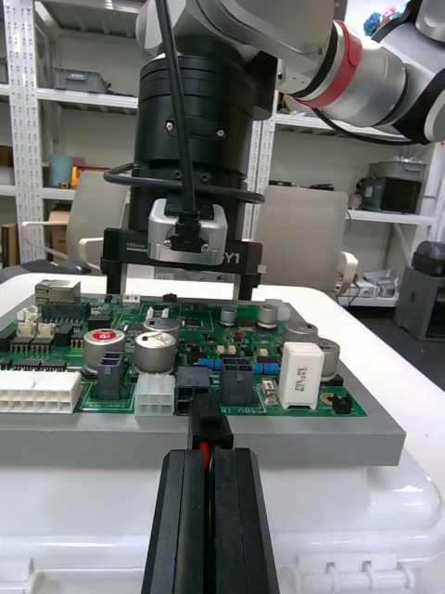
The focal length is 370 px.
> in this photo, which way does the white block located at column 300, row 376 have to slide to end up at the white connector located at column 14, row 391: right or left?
left
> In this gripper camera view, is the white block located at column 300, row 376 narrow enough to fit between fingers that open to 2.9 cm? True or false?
true
